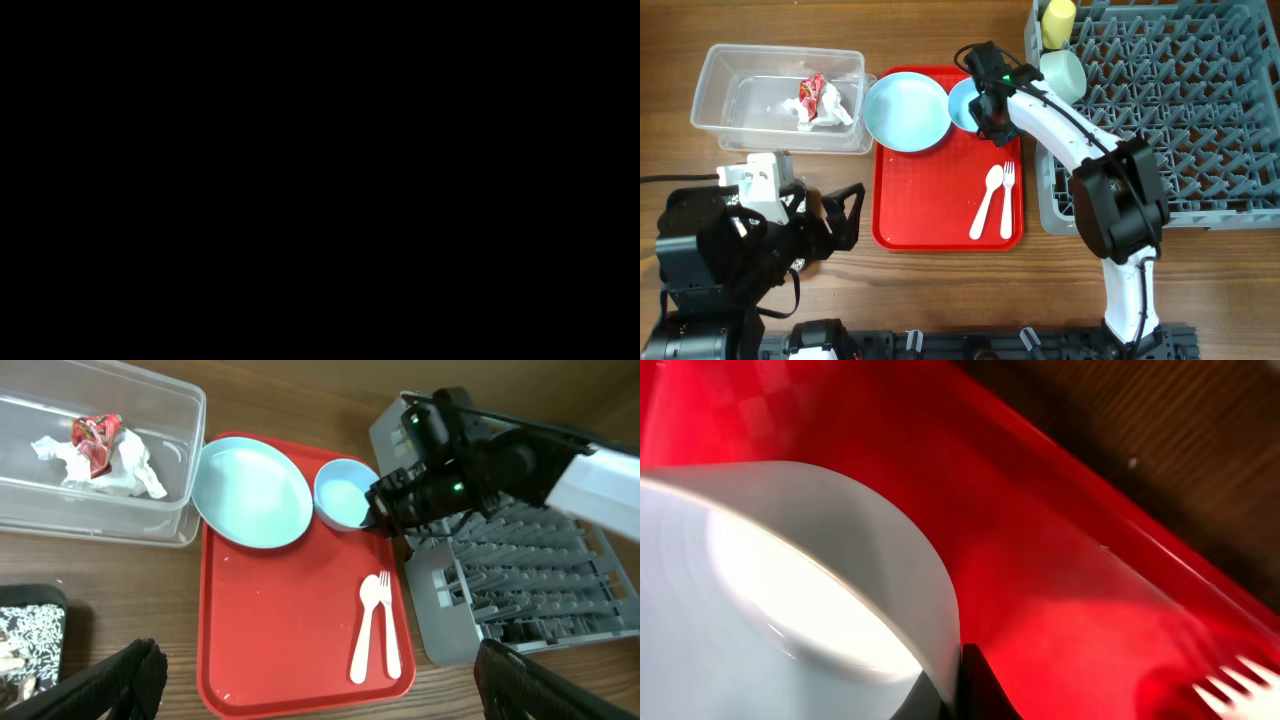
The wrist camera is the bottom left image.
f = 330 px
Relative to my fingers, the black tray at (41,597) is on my left.
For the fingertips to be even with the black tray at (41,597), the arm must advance 0.20 m.
